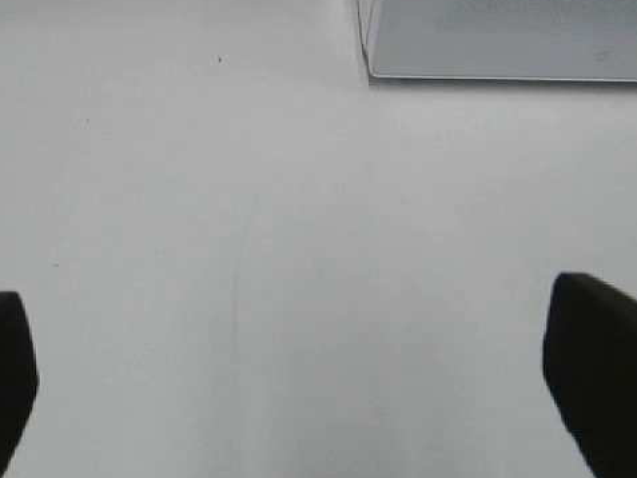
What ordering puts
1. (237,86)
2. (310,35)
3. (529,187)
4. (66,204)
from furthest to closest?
(310,35), (237,86), (529,187), (66,204)

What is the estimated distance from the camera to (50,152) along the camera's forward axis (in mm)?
473

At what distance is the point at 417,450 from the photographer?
369 mm

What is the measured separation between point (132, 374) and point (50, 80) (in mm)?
268

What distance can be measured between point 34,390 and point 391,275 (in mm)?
327

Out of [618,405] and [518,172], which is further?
[518,172]

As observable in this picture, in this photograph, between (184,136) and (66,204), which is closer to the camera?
(66,204)

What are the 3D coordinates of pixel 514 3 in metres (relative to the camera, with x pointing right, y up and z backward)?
(0.138, 0.167, -0.467)

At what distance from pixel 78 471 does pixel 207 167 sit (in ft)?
0.722

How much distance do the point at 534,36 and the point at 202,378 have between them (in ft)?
1.126

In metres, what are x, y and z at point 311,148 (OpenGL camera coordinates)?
(-0.005, 0.068, -0.494)

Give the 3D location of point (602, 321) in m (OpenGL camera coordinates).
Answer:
(0.045, -0.013, -0.108)

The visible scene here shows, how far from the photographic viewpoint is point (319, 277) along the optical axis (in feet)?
1.405

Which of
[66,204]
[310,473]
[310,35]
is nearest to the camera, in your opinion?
[310,473]

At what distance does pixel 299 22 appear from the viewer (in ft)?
1.908

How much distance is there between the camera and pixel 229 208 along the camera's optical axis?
1.492ft

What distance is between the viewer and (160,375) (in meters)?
0.382

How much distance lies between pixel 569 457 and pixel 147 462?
0.228 meters

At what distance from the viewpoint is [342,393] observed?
0.384 metres

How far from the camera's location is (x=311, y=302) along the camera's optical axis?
41.7cm

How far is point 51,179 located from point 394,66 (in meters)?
0.269

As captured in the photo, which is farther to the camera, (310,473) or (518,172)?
(518,172)

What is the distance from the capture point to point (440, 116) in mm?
522
